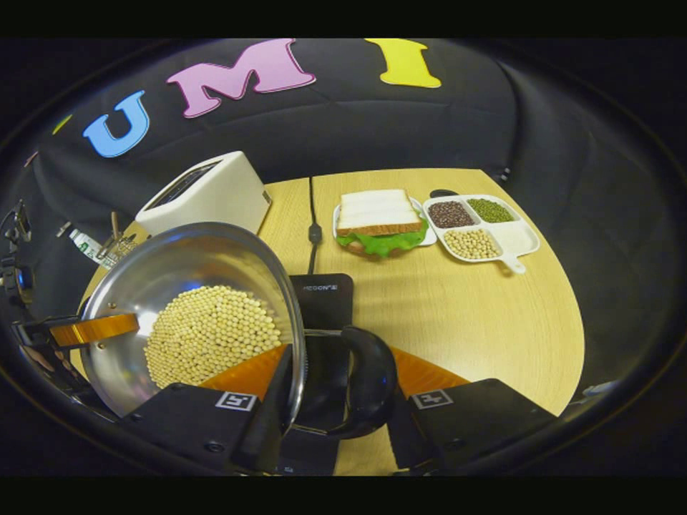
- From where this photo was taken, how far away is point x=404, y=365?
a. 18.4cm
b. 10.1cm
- b. 10.1cm
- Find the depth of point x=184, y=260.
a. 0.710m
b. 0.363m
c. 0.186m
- c. 0.186m
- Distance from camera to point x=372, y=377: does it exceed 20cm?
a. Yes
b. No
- b. No
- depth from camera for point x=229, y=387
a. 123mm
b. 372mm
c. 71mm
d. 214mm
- c. 71mm
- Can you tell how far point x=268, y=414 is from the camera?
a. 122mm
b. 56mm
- b. 56mm
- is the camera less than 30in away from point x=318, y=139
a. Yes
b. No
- a. Yes
